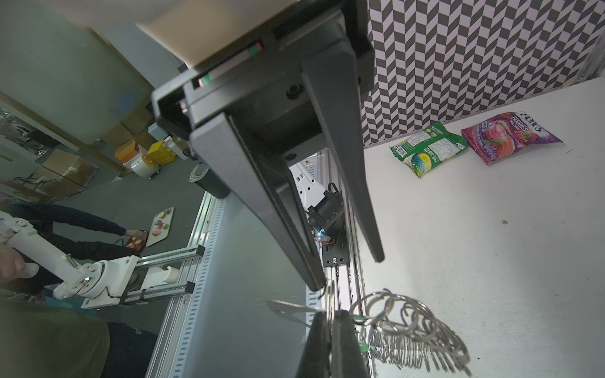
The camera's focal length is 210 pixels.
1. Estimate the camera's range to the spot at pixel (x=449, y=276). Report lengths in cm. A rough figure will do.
That's 43 cm.
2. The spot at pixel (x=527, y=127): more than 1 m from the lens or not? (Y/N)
N
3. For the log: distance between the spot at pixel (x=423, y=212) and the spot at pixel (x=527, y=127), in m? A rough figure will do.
Looks like 0.32 m.
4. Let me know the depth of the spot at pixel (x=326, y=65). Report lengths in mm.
The camera is 80 mm from the spot at pixel (x=326, y=65).
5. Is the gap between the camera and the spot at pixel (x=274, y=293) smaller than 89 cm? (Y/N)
Y
